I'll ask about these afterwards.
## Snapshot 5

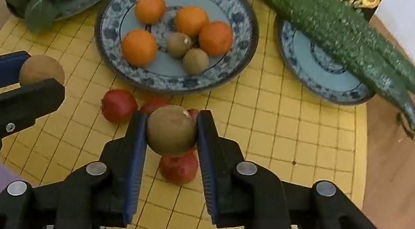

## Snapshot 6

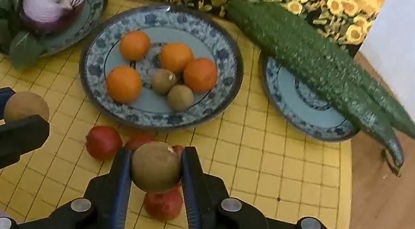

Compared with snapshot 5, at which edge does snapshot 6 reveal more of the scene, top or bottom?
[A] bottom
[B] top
B
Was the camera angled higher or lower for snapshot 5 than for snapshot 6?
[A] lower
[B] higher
A
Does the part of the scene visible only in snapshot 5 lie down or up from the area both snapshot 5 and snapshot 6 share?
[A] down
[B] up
A
